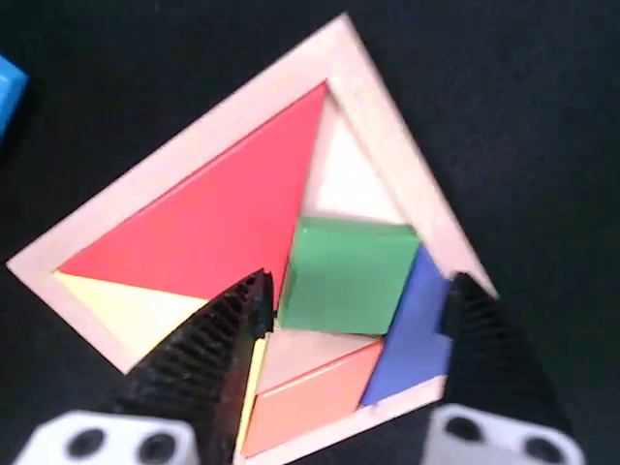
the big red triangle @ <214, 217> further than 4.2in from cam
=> Yes.
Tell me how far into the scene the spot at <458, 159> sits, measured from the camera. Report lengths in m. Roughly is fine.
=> It's roughly 0.13m from the lens.
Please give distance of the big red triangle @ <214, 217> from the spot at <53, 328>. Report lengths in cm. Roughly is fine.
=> Just about 8cm.
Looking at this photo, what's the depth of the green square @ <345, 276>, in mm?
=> Somewhere near 137mm.
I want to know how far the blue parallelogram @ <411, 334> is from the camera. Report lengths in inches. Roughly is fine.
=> Looks like 6in.
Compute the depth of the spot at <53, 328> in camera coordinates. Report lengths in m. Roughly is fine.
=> It's about 0.16m away.
